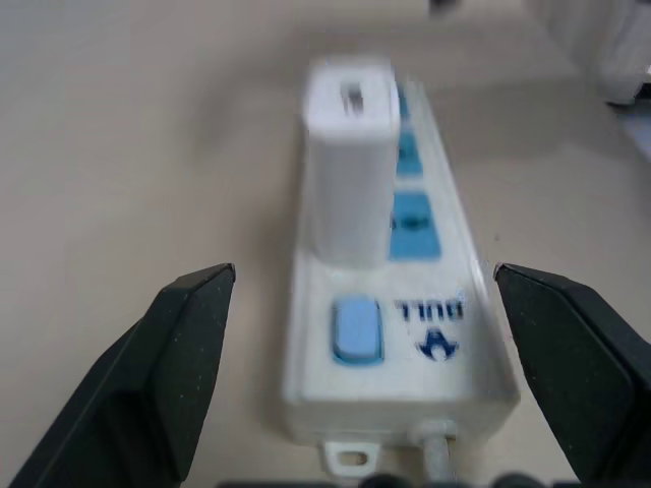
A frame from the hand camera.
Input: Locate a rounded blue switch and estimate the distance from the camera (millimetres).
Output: (356, 329), 110 mm
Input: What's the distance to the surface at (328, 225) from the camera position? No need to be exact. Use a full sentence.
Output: The photo places the surface at (328, 225) at a depth of 113 mm.
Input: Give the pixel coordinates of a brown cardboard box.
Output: I don't see any brown cardboard box in this image.
